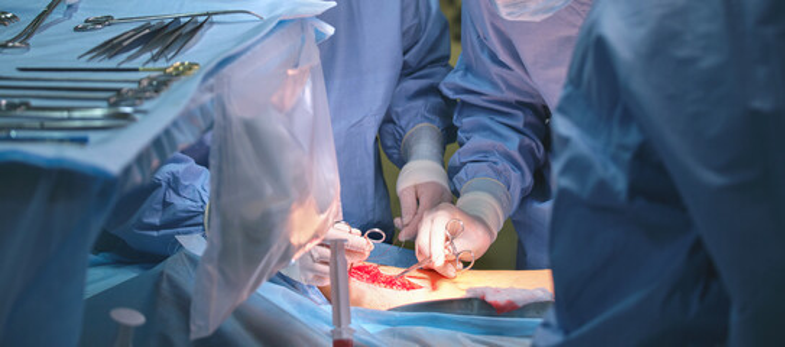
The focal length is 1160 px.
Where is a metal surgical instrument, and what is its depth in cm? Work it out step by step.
Location: (113, 20)
Edges: (74, 26), (263, 18)
Size in the image = √((263 - 74)² + (26 - 18)²) = 189 px
Real size ≈ 18.0 cm
Depth = focal length × real size / size in the image = 1160 × 18.0 / 189 = 110.5 cm
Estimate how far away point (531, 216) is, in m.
1.518
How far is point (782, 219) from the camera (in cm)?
77.5
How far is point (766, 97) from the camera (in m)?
0.772
